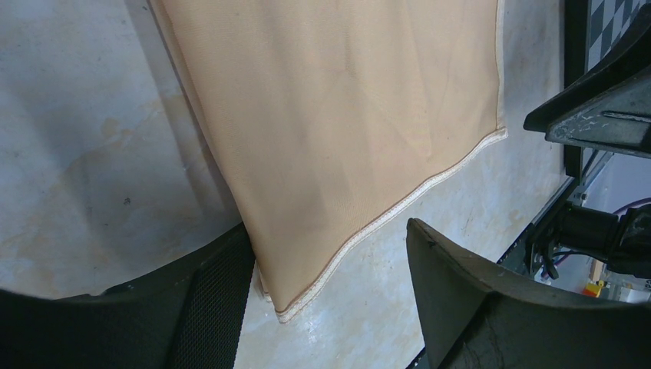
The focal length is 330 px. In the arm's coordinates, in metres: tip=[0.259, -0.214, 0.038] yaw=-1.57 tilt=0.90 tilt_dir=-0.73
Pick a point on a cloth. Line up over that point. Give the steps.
Cloth: at (345, 88)
Where the gripper would land: (307, 217)
Offset right in the image: about 0.025 m
Offset up in the image: about 0.061 m
Image right, in the arm's axes = (cos(yaw), sin(yaw)) = (cos(-1.57), sin(-1.57)) = (0.001, -1.000)
Image up, in the arm's axes = (-sin(yaw), cos(yaw)) = (1.000, 0.001)
Move = offset right * image right + offset up * image up = 0.025 * (0.001, -1.000) + 0.061 * (1.000, 0.001) = (0.061, -0.025) m
Target = tip + move = (0.259, -0.214) + (0.061, -0.025) = (0.320, -0.239) m
Distance to move = sqrt(0.061^2 + (-0.025)^2) = 0.066 m
Lined up before moving (within 0.02 m)? 0.066 >= 0.02, so no
